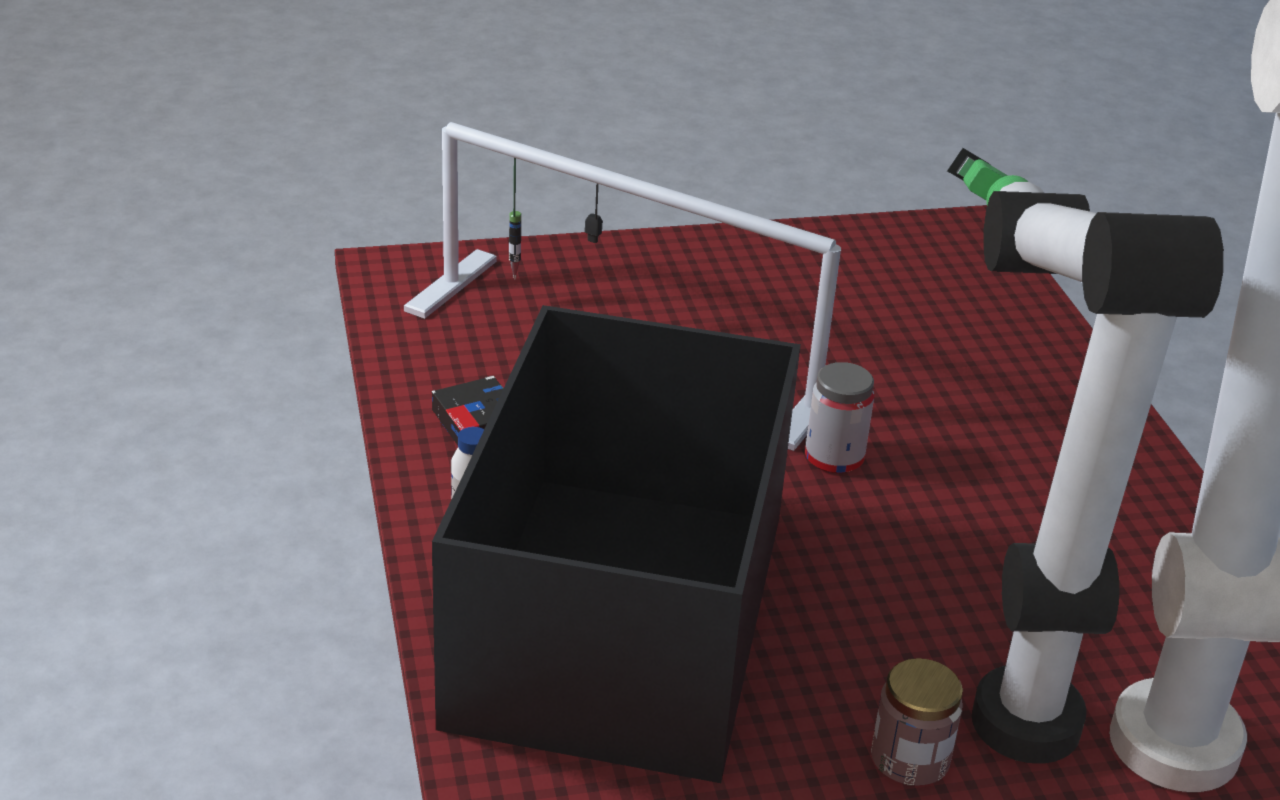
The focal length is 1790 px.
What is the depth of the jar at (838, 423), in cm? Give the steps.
Real size ≈ 12.0 cm
Edge pixels: (832, 472), (847, 363)
Size in the image = sqrt((847 - 832)^2 + (472 - 363)^2) = 110 px
Depth = focal length * real size / size in the image = 1790 * 12.0 / 110 = 195.3 cm
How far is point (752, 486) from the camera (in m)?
1.85
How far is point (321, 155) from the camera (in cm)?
433.3
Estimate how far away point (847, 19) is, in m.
5.18
